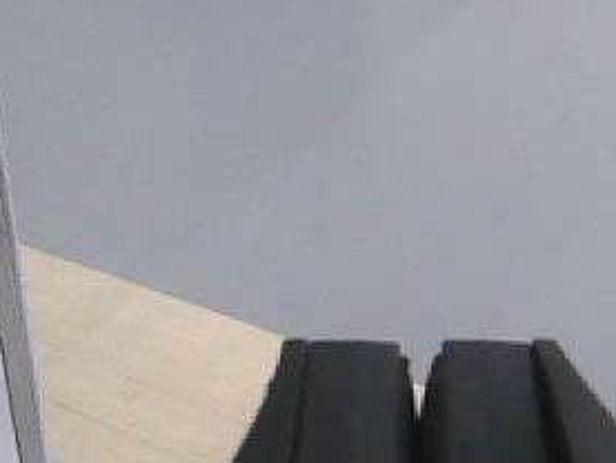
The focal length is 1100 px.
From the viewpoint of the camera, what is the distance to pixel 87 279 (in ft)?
5.71

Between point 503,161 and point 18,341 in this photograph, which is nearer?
point 18,341

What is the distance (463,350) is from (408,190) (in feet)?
5.98

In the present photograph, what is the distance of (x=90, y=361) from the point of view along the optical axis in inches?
62.78

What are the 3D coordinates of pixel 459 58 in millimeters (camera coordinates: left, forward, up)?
(-327, 2357, 375)

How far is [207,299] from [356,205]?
1.110ft

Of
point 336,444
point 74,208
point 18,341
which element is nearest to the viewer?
point 336,444

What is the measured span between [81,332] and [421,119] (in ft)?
2.69

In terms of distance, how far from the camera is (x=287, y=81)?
226.8 cm

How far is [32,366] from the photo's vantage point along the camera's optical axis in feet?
2.89

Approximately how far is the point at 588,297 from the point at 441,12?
106.4 centimetres

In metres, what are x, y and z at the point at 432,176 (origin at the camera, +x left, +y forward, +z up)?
(-0.223, 1.974, 0.097)

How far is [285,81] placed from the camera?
89.29 inches

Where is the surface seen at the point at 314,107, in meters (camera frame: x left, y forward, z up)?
(-0.012, 2.183, 0.245)

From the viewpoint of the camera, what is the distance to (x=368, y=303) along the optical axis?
1.69m

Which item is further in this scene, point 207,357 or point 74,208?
point 74,208

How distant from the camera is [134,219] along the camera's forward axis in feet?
6.16

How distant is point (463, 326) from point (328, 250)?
10.56 inches

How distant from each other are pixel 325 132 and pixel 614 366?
767 millimetres

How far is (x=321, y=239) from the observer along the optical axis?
182.6 centimetres

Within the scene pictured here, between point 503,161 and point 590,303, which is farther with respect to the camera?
point 503,161

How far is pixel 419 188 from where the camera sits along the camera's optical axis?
76.64 inches

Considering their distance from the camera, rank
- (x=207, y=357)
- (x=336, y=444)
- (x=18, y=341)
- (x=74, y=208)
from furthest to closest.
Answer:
(x=74, y=208)
(x=207, y=357)
(x=18, y=341)
(x=336, y=444)
